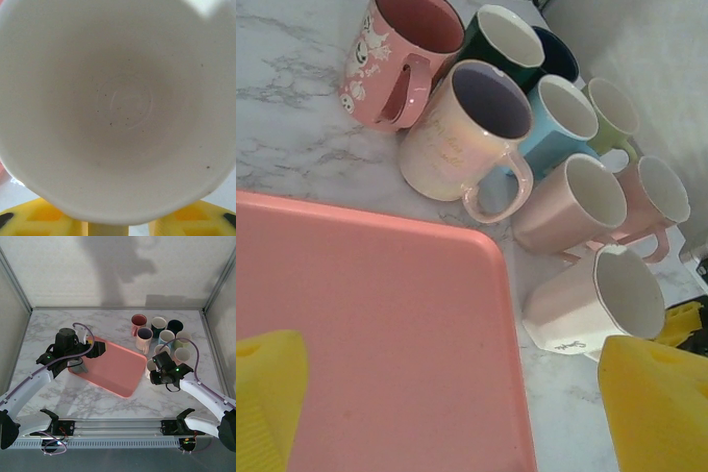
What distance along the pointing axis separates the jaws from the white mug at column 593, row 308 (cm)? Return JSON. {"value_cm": 18}
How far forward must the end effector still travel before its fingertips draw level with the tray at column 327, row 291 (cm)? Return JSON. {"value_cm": 19}
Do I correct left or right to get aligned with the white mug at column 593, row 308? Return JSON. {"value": "right"}
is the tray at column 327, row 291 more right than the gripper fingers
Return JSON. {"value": false}
